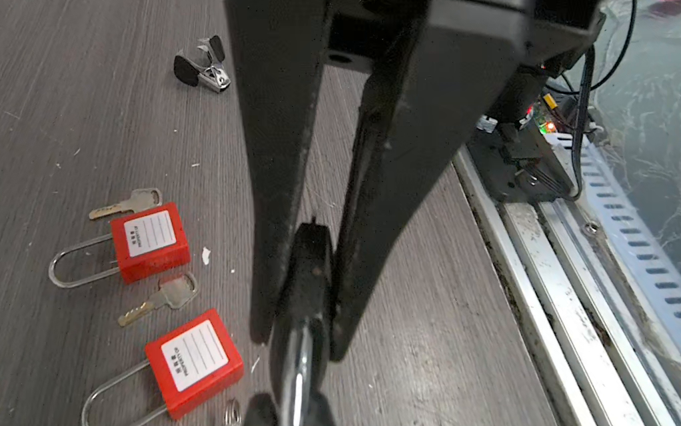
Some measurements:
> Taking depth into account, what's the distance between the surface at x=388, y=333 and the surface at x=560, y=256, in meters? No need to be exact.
about 0.16m
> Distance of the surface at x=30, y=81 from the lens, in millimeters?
about 379mm
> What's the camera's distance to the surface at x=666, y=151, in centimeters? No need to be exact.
about 45cm
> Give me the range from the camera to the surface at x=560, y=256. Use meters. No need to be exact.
about 0.37m
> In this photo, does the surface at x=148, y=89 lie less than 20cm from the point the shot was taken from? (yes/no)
no
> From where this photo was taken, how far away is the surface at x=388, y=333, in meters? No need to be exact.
about 0.31m
